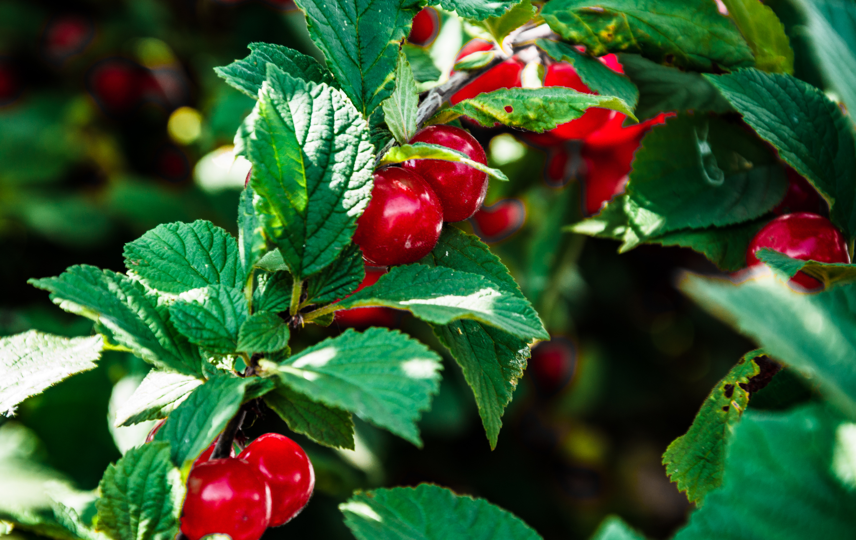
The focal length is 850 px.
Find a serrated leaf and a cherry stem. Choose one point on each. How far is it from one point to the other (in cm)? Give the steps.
Serrated leaf: at (309, 169), depth ≈ 10.3 cm
Cherry stem: at (228, 436), depth ≈ 10.9 cm
Difference in the image plane ≈ 3.5 cm
Depth difference = 10.9 - 10.3 = 0.6 cm
Distance = sqrt(difference in the image plane^2 + depth difference^2) = sqrt(3.5^2 + 0.6^2) = 3.6 cm
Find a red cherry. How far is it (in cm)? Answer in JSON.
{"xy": [801, 242], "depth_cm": 12.6}
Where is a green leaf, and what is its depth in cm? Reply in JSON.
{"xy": [477, 338], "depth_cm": 11.3}
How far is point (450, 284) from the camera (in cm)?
10.4
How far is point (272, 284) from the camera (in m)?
0.110
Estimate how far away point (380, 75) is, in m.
0.111
